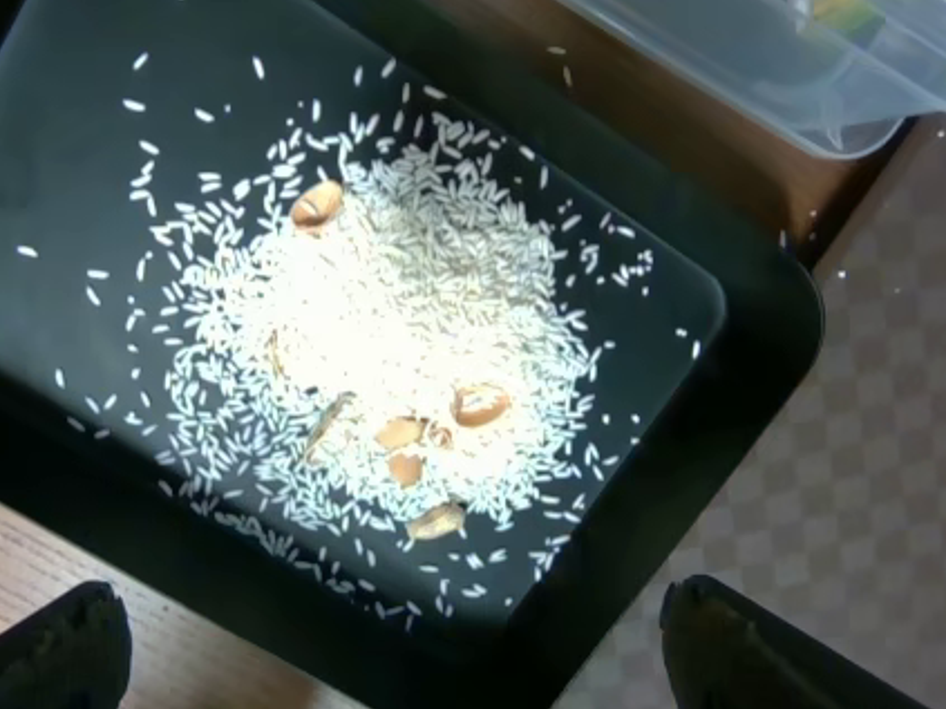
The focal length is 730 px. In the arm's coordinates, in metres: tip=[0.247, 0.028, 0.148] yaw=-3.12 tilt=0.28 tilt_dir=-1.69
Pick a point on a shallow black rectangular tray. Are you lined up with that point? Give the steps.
Shallow black rectangular tray: pixel (466, 683)
Spot straight below the gripper: (369, 382)
Error right in the image: about 0.036 m
Error up in the image: about -0.111 m
Image right, in the arm's axes = (cos(yaw), sin(yaw)) = (cos(-3.12), sin(-3.12)) = (-1.000, -0.022)
Image up, in the arm's axes = (-sin(yaw), cos(yaw)) = (0.022, -1.000)
Move = error right * image right + error up * image up = 0.036 * (-1.000, -0.022) + (-0.111) * (0.022, -1.000) = (-0.038, 0.110) m
Target = tip + move = (0.247, 0.028) + (-0.038, 0.110) = (0.209, 0.138) m
Distance to move = sqrt((-0.038)^2 + 0.110^2) = 0.116 m
Lined up (within 0.02 m)? 0.116 >= 0.02, so no
